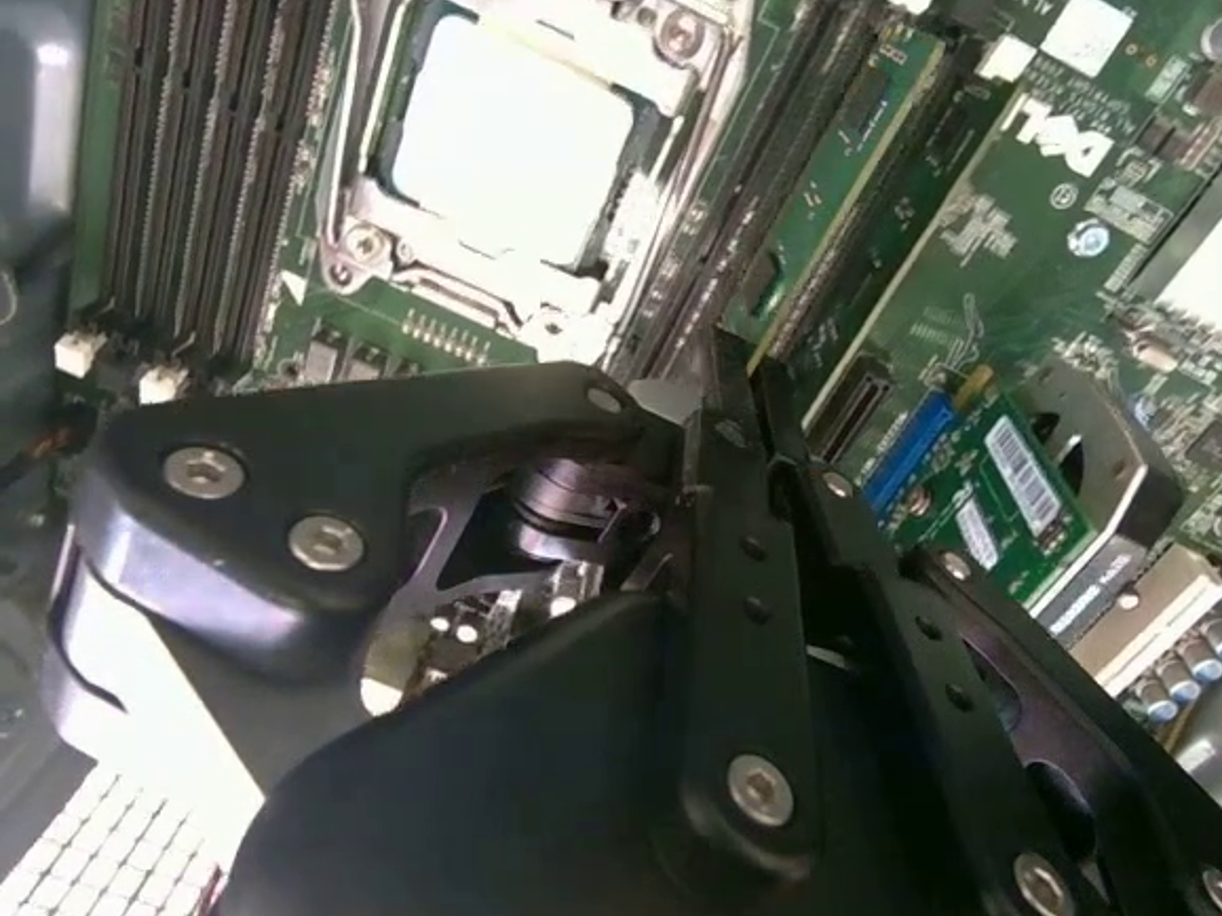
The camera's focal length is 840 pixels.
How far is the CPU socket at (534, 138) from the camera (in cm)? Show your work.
Physical size ≈ 7.9 cm
Edges: (337, 108), (706, 165)
Apparent size = √((706 - 337)² + (165 - 108)²) = 373 px
Distance = focal length × physical size / apparent size = 840 × 7.9 / 373 = 17.8 cm
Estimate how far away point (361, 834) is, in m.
0.056
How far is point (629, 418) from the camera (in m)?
0.121
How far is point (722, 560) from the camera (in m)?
0.091
